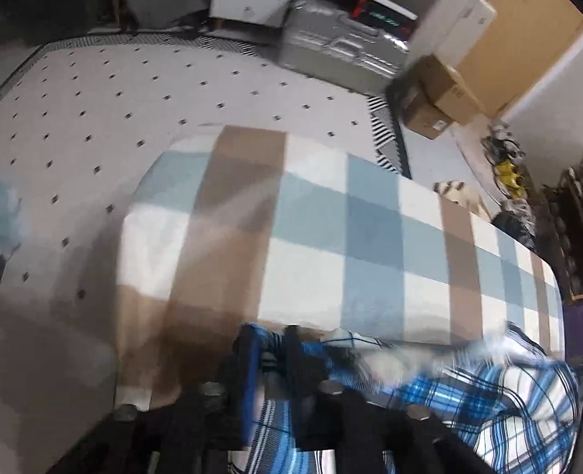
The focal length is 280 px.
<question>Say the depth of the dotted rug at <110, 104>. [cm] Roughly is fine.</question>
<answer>The dotted rug at <110, 104> appears at a camera distance of 72 cm.</answer>
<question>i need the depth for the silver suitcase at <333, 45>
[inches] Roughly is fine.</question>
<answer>In this image, the depth of the silver suitcase at <333, 45> is roughly 35 in.</answer>
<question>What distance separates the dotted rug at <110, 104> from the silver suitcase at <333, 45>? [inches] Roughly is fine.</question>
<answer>A straight line from the dotted rug at <110, 104> to the silver suitcase at <333, 45> would be 32 in long.</answer>
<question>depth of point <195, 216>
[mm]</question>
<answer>Measured from the camera, point <195, 216> is 175 mm away.</answer>
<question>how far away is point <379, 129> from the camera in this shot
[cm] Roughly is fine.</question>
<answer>From the viewpoint of this photo, point <379, 129> is 102 cm away.</answer>
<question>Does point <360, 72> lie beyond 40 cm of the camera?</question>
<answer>yes</answer>
